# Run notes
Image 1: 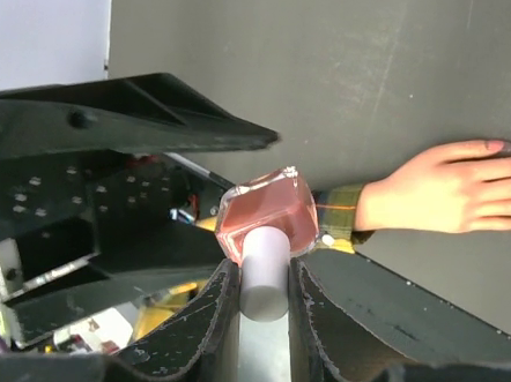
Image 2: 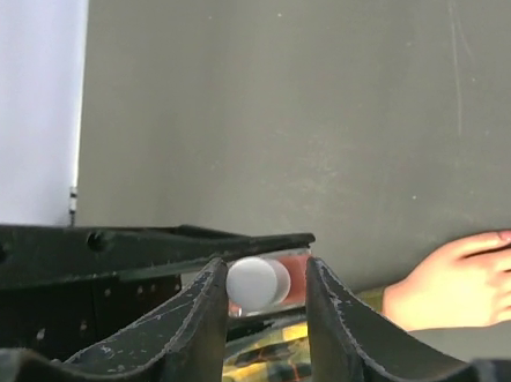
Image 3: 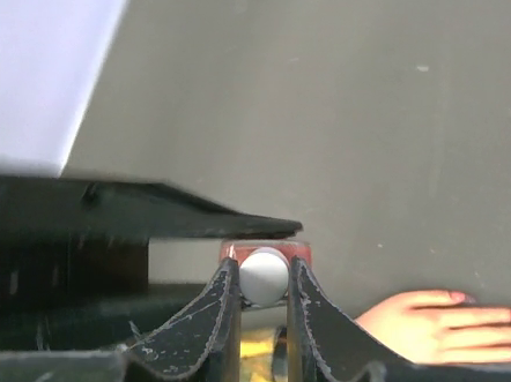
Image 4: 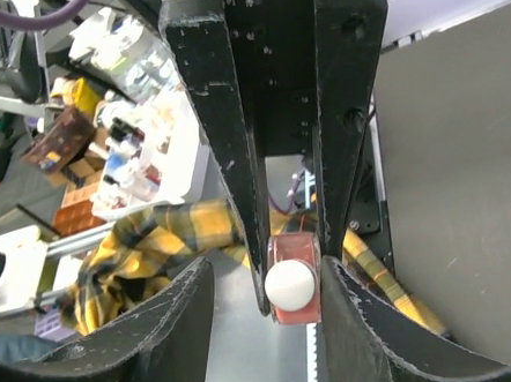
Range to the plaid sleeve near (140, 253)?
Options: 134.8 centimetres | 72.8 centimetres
72.8 centimetres
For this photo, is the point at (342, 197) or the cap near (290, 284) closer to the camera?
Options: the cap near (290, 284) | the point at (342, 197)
the cap near (290, 284)
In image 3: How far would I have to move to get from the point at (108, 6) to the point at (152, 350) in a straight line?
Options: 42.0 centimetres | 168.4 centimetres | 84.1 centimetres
84.1 centimetres
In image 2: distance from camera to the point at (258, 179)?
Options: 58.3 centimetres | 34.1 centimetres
58.3 centimetres
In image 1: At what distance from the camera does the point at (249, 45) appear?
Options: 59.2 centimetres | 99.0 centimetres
59.2 centimetres
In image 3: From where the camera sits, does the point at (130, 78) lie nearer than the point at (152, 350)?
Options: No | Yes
No
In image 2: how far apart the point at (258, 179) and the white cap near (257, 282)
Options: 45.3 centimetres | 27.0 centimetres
45.3 centimetres
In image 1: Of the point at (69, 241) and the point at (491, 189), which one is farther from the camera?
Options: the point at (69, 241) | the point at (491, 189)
the point at (491, 189)
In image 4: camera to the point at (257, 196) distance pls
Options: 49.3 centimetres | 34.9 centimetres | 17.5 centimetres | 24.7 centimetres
17.5 centimetres
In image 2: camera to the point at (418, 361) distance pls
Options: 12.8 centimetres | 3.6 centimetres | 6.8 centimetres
6.8 centimetres
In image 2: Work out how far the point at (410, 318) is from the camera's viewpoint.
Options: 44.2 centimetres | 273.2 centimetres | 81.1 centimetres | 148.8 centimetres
44.2 centimetres
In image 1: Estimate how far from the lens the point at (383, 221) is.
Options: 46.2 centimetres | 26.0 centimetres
46.2 centimetres
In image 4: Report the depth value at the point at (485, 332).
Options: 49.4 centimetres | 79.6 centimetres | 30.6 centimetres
49.4 centimetres
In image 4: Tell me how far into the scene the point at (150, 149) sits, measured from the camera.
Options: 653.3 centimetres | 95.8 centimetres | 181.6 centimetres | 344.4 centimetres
95.8 centimetres
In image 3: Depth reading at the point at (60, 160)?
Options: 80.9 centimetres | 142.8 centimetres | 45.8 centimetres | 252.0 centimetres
80.9 centimetres
